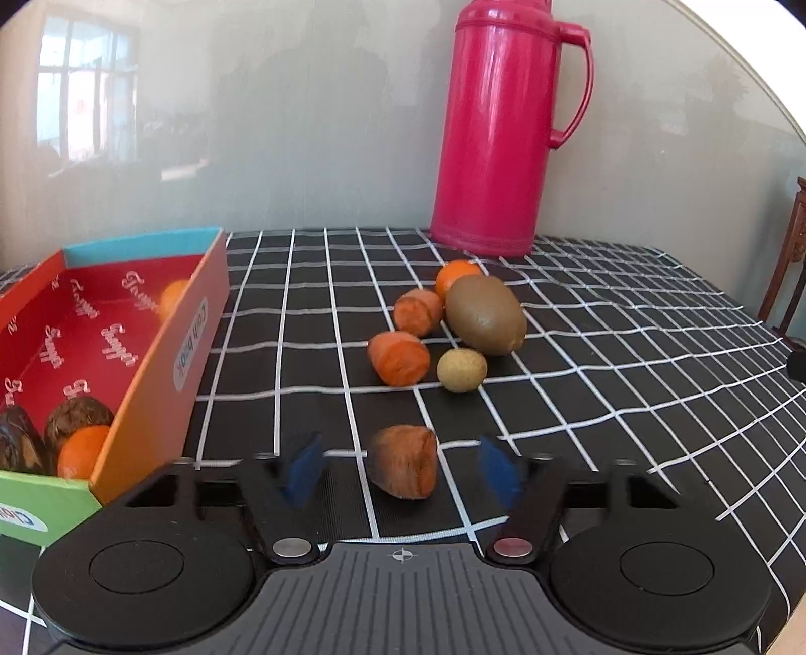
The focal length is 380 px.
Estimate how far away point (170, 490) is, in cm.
7.9
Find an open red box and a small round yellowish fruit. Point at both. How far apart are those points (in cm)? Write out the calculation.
Open red box: pixel (151, 373), depth ≈ 12.1 cm
Small round yellowish fruit: pixel (461, 371), depth ≈ 19.9 cm
Offset in the image plane ≈ 12.8 cm
Depth offset = 19.9 − 12.1 = 7.8 cm
Distance = √(offset in the image plane² + depth offset²) = √(12.8² + 7.8²) = 15.0 cm
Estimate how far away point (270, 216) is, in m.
0.452
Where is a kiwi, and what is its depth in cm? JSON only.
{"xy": [485, 315], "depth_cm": 22.6}
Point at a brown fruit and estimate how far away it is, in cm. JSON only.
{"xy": [403, 467], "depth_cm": 13.6}
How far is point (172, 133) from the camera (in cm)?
35.5
